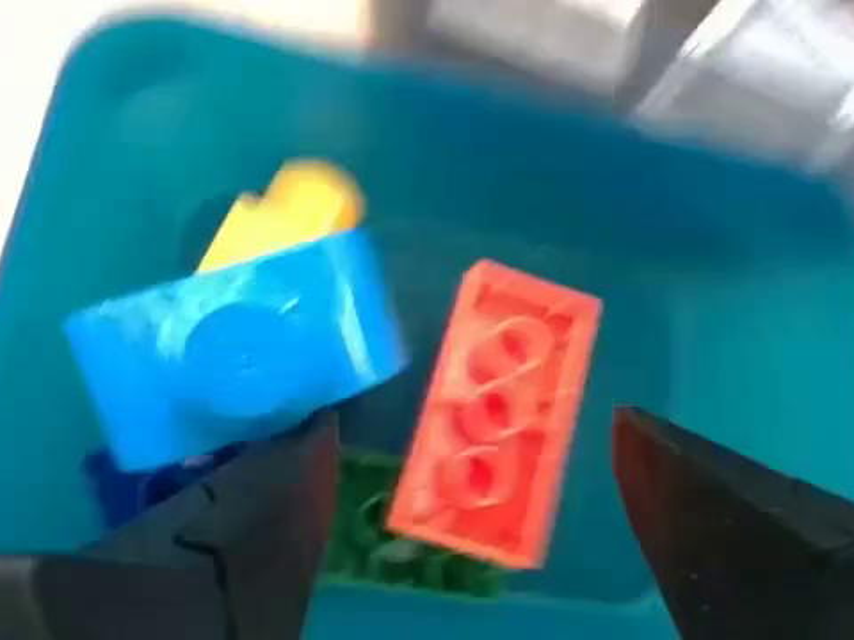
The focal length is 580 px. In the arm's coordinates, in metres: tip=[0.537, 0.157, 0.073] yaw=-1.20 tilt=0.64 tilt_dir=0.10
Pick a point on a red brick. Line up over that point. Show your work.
Red brick: pixel (493, 427)
Spot straight below the gripper: (446, 434)
Gap right in the picture ≈ 0.011 m
Gap up in the picture ≈ 0.002 m
Picture right, in the arm's axes = (cos(yaw), sin(yaw)) = (cos(-1.20), sin(-1.20)) = (0.362, -0.932)
Picture up, in the arm's axes = (-sin(yaw), cos(yaw)) = (0.932, 0.362)
Move = gap right × picture right + gap up × picture up = 0.011 × (0.362, -0.932) + 0.002 × (0.932, 0.362) = (0.006, -0.010) m
Goal = tip + move = (0.537, 0.157) + (0.006, -0.010) = (0.543, 0.147) m
Length of the move = √(0.006² + (-0.010)²) = 0.012 m
Already lined up (within 0.02 m)? 0.012 < 0.02, so yes
